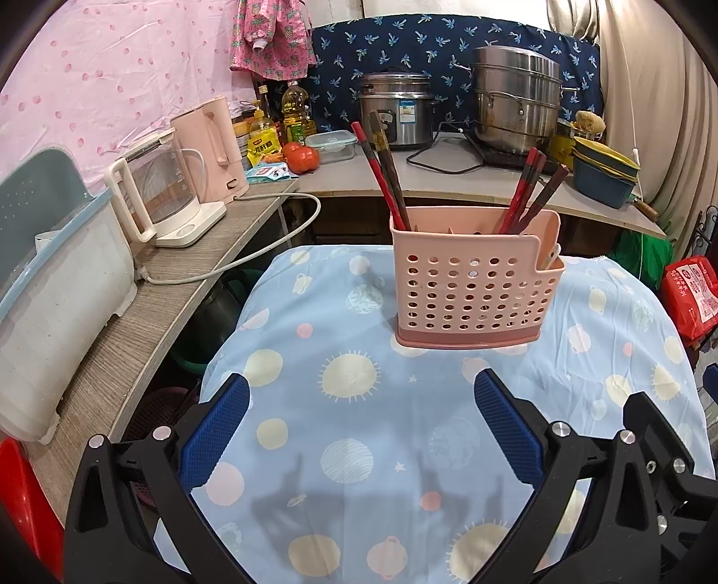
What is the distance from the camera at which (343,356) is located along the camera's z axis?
1.036ft

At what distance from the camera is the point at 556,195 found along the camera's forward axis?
0.533 meters

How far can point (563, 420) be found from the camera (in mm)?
211

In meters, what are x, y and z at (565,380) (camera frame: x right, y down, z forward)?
(0.233, 0.100, 0.237)

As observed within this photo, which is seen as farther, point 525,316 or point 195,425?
point 525,316

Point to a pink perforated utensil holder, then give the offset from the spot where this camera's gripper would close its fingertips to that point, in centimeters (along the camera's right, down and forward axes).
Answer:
(476, 278), offset (11.0, -4.7, 11.3)

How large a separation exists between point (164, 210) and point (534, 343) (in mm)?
644

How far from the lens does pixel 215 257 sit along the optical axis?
39.7 centimetres

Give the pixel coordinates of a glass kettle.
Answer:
(157, 197)

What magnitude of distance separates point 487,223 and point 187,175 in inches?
21.43

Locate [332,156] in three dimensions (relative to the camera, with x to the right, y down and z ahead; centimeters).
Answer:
(-7.9, -39.5, 74.0)

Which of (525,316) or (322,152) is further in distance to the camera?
(322,152)

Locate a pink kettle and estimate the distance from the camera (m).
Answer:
(216,152), 0.478 m

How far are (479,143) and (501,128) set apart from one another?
0.113 m

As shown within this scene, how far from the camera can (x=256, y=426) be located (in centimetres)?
25.6

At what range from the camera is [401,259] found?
25.0cm

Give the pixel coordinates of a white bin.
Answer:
(54, 314)

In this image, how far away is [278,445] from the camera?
0.239 m

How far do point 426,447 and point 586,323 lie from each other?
0.923ft

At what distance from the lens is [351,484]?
20.8 cm

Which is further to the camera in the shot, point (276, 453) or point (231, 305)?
point (231, 305)
